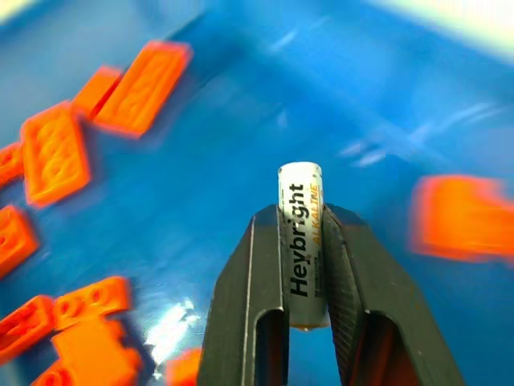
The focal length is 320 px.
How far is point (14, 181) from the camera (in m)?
0.188
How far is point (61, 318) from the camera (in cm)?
14.0
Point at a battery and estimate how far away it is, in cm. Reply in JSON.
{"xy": [300, 184], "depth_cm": 9.5}
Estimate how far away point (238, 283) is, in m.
0.065
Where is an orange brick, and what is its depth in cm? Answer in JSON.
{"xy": [56, 165], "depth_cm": 17.7}
